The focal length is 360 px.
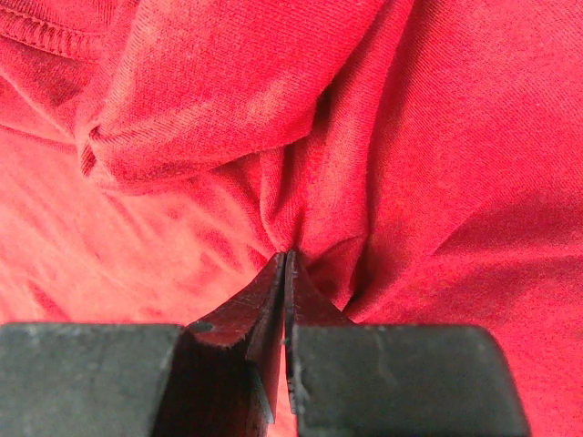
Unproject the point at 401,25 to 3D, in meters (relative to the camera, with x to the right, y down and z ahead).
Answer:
(0.027, -0.051, 0.095)

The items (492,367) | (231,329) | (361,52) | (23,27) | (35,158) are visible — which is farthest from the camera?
(35,158)

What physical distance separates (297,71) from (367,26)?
2.1cm

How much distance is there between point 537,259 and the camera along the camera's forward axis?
0.123 m

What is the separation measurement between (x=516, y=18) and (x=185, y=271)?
175 mm

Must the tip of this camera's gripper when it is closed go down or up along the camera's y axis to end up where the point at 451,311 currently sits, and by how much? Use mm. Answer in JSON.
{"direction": "down", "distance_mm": 21}

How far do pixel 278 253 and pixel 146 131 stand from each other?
0.224ft

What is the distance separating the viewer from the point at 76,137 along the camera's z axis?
11.8 cm

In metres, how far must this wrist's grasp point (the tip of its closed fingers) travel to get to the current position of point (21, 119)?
0.129

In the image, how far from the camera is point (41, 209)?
0.698 feet

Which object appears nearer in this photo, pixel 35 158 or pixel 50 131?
pixel 50 131

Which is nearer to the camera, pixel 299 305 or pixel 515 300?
pixel 299 305

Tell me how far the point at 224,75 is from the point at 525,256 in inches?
4.47

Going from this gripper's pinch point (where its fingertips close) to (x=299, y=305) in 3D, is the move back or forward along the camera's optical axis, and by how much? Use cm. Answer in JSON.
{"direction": "back", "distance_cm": 6.0}

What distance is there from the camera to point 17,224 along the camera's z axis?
23.0 centimetres

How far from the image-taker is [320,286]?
0.477 feet

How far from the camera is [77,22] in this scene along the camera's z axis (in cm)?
12.6

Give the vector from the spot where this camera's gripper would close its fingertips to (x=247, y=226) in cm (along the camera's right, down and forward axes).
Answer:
(-1.6, -1.4, 0.1)

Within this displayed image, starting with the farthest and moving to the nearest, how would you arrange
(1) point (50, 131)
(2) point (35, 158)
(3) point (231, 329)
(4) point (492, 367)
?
(2) point (35, 158)
(1) point (50, 131)
(3) point (231, 329)
(4) point (492, 367)

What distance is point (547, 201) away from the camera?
0.112 meters

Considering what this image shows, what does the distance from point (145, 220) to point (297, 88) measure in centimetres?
12.8

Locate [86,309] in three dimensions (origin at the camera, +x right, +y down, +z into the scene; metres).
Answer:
(-0.151, 0.066, 0.252)

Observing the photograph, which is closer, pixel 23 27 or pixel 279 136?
pixel 279 136

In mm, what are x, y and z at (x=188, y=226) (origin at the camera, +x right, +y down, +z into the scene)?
(-54, 5, 175)

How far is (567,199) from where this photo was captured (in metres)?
0.110

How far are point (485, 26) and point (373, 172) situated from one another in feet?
0.169

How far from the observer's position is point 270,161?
0.124 m
